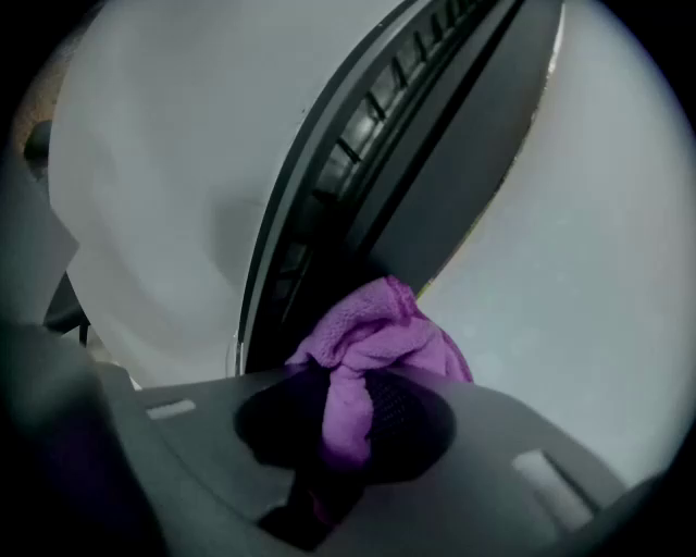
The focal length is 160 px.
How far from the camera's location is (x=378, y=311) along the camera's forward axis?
0.079 meters

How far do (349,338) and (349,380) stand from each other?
0.024 metres

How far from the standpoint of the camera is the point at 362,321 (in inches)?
3.21

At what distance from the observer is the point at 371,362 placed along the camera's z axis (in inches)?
3.09

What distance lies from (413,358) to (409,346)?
11mm

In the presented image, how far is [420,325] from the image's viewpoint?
0.080 metres

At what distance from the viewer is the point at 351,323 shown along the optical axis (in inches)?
3.18

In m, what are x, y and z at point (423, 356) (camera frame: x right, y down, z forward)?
(0.040, 0.043, 0.079)

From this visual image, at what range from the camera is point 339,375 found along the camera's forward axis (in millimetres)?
82

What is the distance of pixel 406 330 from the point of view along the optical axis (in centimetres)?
7.9

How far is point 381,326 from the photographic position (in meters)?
0.083

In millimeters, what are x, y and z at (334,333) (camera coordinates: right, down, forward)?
(-7, 29, 80)

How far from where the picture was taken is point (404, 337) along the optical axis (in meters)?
0.077

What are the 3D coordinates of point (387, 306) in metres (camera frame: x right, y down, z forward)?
(0.019, 0.014, 0.078)
